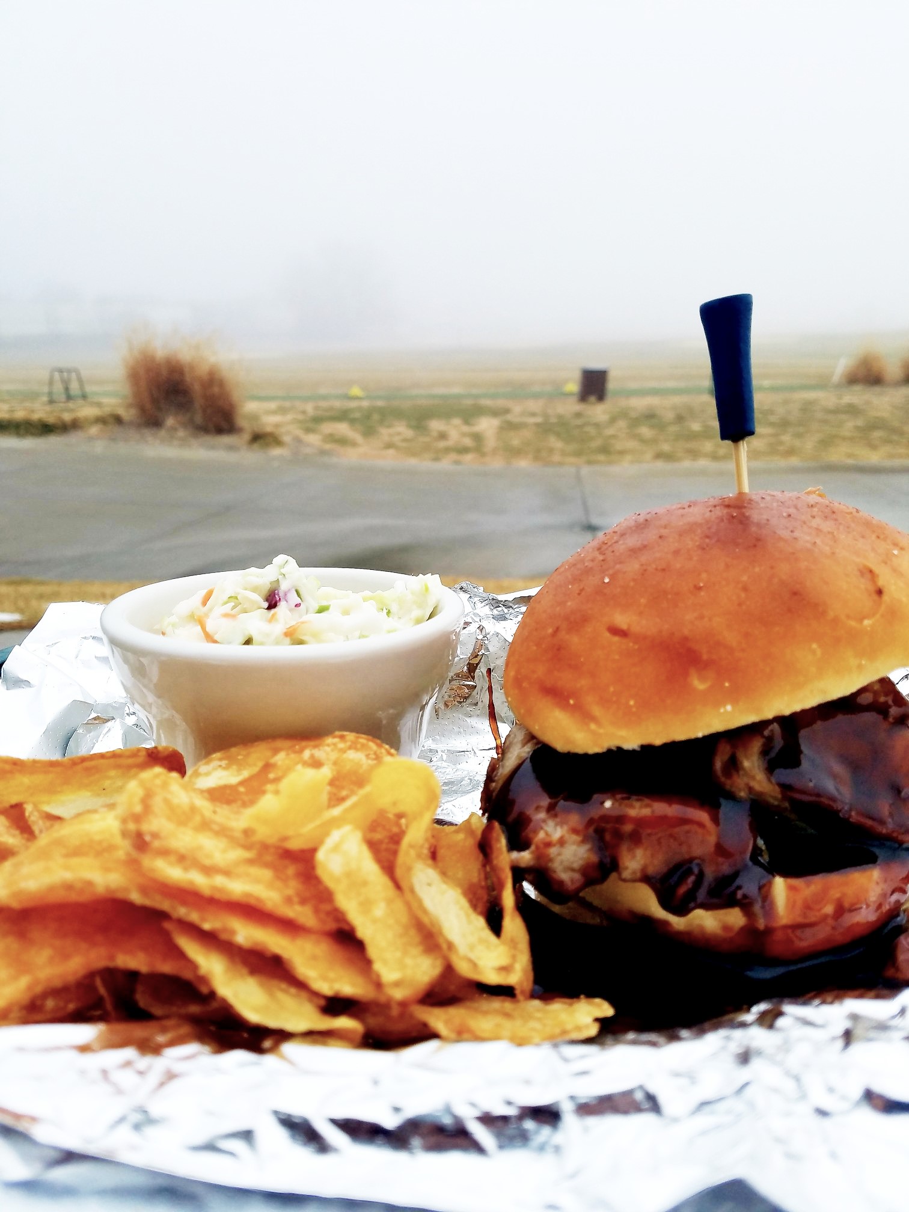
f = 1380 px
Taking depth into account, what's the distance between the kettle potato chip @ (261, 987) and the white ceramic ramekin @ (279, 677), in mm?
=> 88
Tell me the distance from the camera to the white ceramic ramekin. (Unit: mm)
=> 328
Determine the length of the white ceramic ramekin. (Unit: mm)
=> 81
